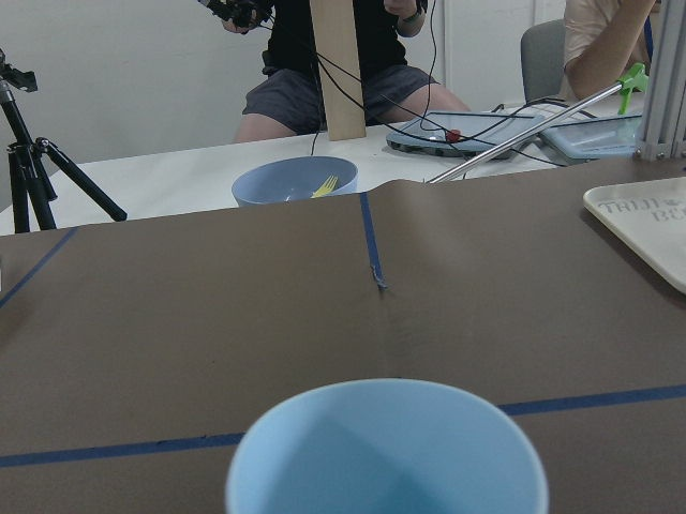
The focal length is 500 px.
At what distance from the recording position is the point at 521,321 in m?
0.403

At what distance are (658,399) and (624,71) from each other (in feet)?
3.881

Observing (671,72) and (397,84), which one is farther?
(397,84)

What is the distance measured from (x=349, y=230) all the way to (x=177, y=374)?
0.855 ft

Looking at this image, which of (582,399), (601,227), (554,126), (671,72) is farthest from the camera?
(554,126)

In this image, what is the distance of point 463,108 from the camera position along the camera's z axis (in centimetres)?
132.6

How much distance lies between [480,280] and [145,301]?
32.8cm

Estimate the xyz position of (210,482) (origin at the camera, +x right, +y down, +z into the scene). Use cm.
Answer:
(-8.2, 13.7, 30.7)

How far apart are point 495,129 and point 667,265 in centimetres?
67.7

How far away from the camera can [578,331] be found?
0.385 meters

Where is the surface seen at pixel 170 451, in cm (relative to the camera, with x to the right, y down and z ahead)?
(-11.5, 12.7, 33.1)

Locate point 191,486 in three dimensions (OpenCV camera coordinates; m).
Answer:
(-0.093, 0.139, 0.306)

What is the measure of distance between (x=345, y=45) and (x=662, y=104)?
0.724 m

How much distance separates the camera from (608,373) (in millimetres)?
344

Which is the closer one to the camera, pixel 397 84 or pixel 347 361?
pixel 347 361

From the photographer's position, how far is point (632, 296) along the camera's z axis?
0.414 m

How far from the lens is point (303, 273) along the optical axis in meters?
0.508

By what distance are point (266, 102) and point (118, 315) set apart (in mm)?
1047

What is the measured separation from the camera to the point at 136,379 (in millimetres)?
398

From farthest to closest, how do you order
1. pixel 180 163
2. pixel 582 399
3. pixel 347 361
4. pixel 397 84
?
pixel 397 84 → pixel 180 163 → pixel 347 361 → pixel 582 399

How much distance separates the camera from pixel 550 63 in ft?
5.384

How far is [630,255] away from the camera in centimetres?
46.6

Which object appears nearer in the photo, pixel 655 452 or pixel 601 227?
pixel 655 452
